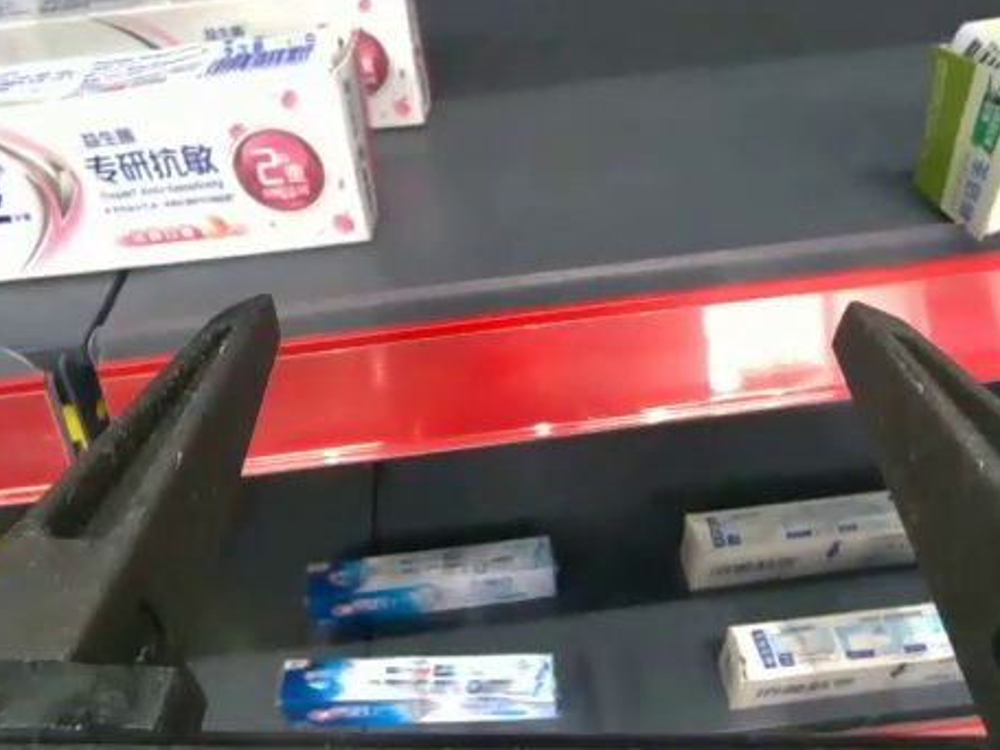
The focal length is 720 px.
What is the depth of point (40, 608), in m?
0.07
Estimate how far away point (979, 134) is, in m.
0.21
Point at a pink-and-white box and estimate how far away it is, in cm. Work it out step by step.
Location: (165, 156)
Edges: (68, 62), (91, 271)
Apparent size = sqrt((91 - 68)^2 + (271 - 62)^2) = 210 px
Physical size ≈ 6.8 cm
Depth = focal length * physical size / apparent size = 720 * 6.8 / 210 = 23.3 cm
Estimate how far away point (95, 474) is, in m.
0.09
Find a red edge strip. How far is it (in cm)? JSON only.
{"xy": [716, 351], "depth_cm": 22.2}
